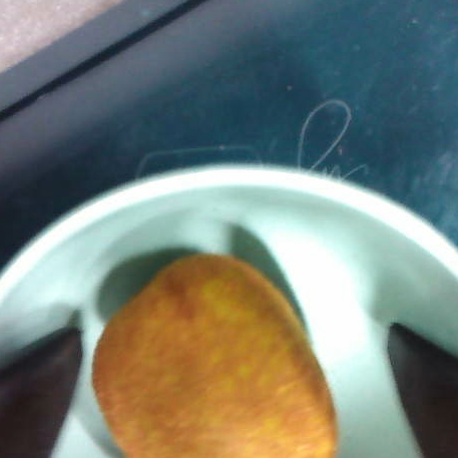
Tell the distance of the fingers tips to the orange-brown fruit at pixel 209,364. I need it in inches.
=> 0.7
